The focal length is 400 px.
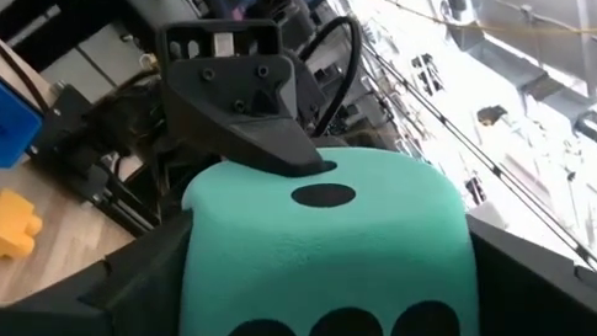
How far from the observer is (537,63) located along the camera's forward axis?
13.502 ft

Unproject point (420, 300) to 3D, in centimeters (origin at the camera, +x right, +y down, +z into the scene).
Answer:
(2.5, 2.8, 8.5)

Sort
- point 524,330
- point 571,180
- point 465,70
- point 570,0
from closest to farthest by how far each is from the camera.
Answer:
point 524,330
point 570,0
point 571,180
point 465,70

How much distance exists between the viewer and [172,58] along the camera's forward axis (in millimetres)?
158

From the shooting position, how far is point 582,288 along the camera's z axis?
0.220 ft

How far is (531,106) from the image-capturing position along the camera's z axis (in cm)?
407.4

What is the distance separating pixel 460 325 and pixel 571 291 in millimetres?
26

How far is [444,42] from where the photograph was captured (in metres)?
4.600

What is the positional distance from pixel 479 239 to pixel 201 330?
63 millimetres

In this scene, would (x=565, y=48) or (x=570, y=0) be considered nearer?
(x=570, y=0)

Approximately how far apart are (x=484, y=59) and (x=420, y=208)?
15.961ft

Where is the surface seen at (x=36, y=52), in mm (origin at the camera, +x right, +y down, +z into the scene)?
(-568, -251, 844)

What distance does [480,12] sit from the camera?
431.1cm

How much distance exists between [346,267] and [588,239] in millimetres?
5013

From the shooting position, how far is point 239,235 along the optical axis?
0.083 metres

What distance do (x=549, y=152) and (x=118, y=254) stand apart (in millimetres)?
4787

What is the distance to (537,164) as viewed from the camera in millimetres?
4251

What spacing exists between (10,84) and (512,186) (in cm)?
471.2

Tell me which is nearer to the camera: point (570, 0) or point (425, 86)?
point (570, 0)

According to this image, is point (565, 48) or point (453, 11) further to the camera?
point (453, 11)

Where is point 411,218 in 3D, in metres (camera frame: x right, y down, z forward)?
(0.024, 0.011, 0.086)

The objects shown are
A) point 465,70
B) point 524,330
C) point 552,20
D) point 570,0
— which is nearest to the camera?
point 524,330

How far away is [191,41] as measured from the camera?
0.166 meters
